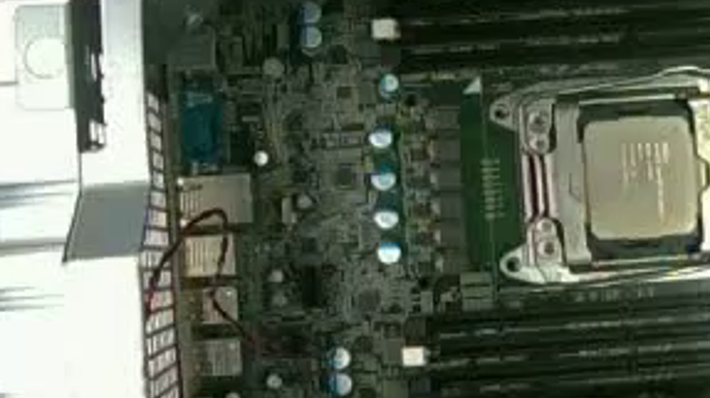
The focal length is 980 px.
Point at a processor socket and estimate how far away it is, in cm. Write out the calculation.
Position in the image: (637, 189)
Endpoints: (627, 82), (639, 275)
Size in pixels = √((639 - 627)² + (275 - 82)²) = 193 px
Actual size ≈ 7.0 cm
Depth = focal length × actual size / size in pixels = 980 × 7.0 / 193 = 35.5 cm
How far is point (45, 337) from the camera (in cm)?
37.2
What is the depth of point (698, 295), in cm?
35.5
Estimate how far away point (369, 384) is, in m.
0.354
